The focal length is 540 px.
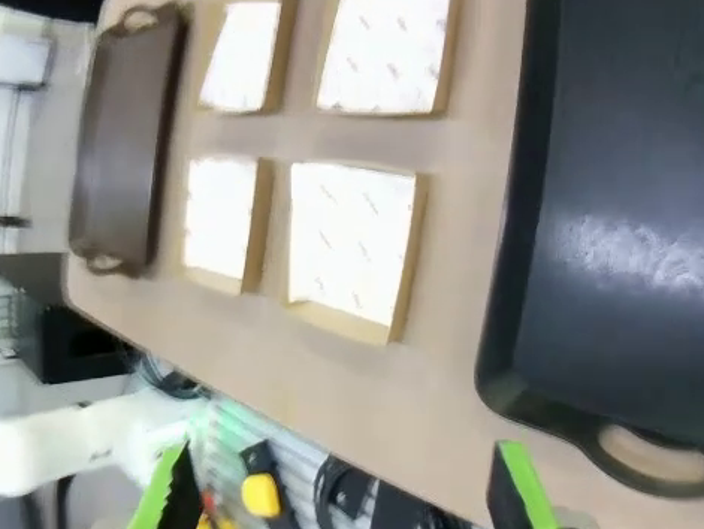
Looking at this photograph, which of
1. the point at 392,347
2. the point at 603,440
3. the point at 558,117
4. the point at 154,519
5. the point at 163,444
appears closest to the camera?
the point at 154,519

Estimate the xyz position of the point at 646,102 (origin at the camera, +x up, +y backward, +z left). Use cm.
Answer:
(11.5, -32.6, -20.3)

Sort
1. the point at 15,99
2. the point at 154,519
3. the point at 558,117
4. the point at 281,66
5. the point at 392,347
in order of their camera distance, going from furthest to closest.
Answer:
the point at 15,99 → the point at 281,66 → the point at 392,347 → the point at 558,117 → the point at 154,519

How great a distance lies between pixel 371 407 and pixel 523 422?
0.529ft

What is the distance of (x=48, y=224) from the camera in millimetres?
3110

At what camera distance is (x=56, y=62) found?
3223mm

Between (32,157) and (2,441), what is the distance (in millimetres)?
3457

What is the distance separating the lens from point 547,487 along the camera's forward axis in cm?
37.5

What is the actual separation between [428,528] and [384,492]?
0.261ft

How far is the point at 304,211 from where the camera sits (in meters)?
0.53

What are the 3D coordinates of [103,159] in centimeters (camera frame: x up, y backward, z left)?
(17.7, -81.0, 40.1)

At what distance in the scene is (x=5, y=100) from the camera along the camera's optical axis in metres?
3.23

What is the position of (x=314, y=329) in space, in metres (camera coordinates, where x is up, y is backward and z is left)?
(-0.063, -0.527, 0.036)

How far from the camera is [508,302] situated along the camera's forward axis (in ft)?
1.26

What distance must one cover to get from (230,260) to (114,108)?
0.41 meters

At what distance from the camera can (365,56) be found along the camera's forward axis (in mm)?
482

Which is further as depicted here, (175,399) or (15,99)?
(15,99)

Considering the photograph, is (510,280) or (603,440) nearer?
(603,440)

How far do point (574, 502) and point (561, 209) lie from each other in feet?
0.72

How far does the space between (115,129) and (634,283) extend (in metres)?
0.76

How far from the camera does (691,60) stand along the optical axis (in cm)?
30.3

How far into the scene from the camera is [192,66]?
66.2 cm

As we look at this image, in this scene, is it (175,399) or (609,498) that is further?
(175,399)
